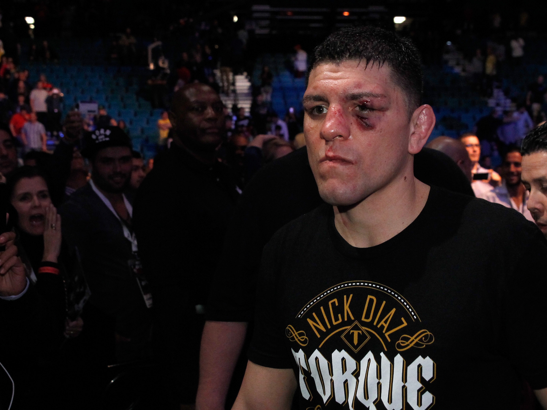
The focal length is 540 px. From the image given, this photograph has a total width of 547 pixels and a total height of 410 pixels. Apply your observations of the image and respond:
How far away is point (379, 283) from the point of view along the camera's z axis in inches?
42.0

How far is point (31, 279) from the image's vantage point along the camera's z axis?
7.70 ft

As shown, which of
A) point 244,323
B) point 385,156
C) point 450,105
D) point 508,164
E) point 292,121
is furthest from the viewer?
point 450,105

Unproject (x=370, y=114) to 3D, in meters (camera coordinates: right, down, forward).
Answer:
(0.19, -0.18, 1.07)

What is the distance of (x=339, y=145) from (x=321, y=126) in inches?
2.5

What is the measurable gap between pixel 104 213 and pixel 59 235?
555mm

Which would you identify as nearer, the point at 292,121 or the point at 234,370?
the point at 234,370

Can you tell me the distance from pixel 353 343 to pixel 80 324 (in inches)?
74.6

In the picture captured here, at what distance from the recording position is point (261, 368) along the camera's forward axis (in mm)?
1201

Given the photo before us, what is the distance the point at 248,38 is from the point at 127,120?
5751 mm

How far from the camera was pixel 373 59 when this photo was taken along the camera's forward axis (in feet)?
3.51

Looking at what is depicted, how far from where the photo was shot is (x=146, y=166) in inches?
408

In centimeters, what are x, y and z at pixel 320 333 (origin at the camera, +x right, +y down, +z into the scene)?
(10, 26, 110)

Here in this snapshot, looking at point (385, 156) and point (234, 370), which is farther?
point (234, 370)

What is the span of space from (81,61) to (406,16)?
38.8 feet

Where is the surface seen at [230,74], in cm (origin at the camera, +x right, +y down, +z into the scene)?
(-127, -387, 1583)

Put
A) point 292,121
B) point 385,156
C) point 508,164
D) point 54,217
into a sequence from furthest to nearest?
point 292,121, point 508,164, point 54,217, point 385,156

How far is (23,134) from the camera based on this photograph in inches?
417

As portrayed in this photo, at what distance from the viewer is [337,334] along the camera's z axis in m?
1.09

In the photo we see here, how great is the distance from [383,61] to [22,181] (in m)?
2.41

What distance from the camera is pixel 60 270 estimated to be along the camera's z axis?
7.93 ft

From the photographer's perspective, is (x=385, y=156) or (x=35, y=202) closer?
(x=385, y=156)

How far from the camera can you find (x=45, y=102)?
1186 cm
